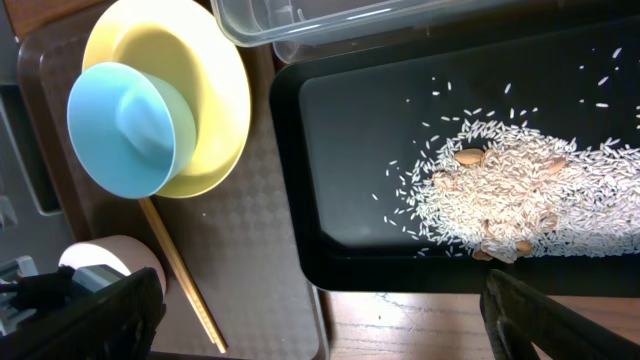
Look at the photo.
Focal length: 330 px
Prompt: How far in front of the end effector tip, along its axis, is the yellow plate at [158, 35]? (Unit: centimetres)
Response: 25.4

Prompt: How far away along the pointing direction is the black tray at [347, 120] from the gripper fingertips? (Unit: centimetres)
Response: 19.7

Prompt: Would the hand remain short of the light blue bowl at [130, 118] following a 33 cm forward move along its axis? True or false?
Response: False.

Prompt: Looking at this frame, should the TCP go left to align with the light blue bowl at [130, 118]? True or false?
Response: True.

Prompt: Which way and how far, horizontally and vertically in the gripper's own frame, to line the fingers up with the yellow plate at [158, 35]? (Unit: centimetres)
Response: left 14.9; up 6.8

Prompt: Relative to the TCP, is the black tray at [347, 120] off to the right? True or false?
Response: True.

